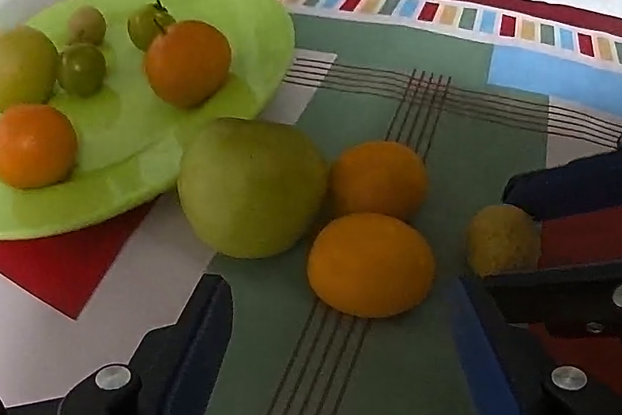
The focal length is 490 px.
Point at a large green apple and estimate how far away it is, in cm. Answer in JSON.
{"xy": [250, 187], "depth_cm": 14.2}
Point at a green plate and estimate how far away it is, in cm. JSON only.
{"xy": [84, 209], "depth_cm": 16.4}
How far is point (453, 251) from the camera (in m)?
0.17
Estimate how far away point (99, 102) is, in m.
0.23
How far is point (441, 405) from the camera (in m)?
0.13
